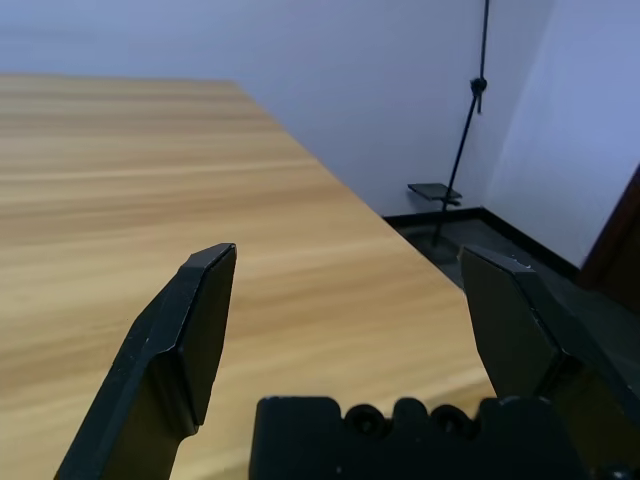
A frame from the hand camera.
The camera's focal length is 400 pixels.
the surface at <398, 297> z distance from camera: 31 centimeters
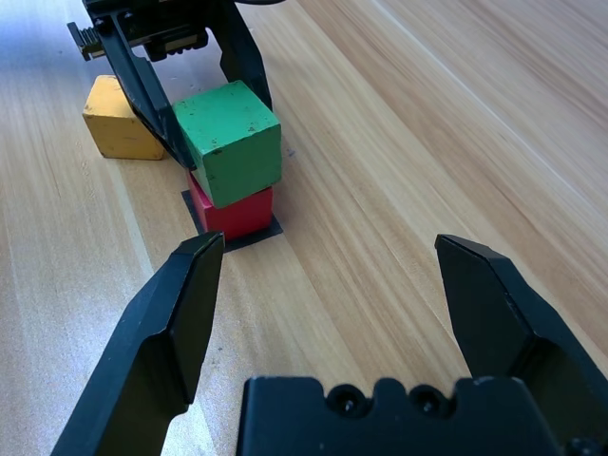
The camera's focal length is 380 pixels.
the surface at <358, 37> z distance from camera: 37 centimeters
